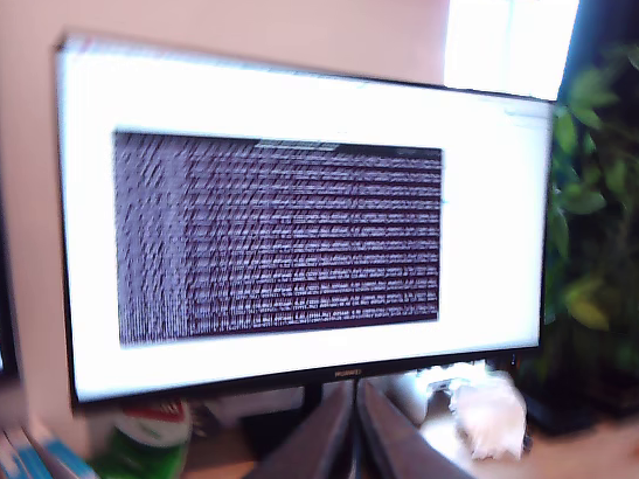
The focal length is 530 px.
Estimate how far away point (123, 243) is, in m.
0.480
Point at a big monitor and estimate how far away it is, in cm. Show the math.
Location: (306, 219)
Opposite edges: (63, 220), (546, 203)
Apparent size = √((546 − 63)² + (220 − 203)²) = 483 px
True size ≈ 53.9 cm
Depth = focal length × true size ÷ apparent size = 530 × 53.9 ÷ 483 = 59.1 cm
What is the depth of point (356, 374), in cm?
59.6
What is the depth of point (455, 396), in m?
0.696
